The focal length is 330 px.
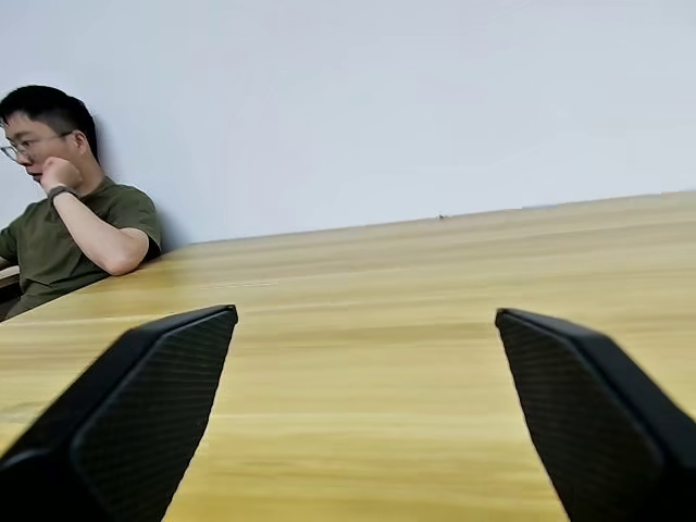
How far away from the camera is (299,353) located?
1.001ft

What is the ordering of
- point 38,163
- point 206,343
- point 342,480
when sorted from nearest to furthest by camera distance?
point 206,343 < point 342,480 < point 38,163

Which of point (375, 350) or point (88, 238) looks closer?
point (375, 350)

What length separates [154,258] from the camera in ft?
2.470

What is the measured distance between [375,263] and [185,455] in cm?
43.9

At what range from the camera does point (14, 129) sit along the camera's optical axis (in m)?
0.719

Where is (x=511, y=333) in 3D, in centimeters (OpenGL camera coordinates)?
(4.3, -1.4, -8.9)

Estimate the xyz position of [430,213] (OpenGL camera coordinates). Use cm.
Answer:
(17.2, 15.4, -73.4)

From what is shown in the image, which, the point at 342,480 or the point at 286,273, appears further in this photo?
the point at 286,273

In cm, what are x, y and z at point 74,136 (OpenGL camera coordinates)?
(-64.9, 34.1, -76.3)

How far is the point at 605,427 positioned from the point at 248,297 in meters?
0.426

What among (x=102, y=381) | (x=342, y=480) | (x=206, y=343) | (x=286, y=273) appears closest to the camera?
(x=102, y=381)

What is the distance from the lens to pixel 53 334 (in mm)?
404

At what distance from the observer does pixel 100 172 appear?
814 mm

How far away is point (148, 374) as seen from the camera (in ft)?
0.200

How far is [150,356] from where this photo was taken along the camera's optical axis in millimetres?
62

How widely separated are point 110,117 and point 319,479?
0.957 m

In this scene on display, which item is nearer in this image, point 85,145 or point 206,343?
point 206,343

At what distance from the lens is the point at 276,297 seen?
1.408 feet

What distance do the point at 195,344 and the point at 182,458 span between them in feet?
0.081

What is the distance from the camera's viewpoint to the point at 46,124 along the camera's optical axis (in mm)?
726

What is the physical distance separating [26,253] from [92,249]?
26.2 cm

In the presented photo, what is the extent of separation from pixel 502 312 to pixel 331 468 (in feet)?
0.497
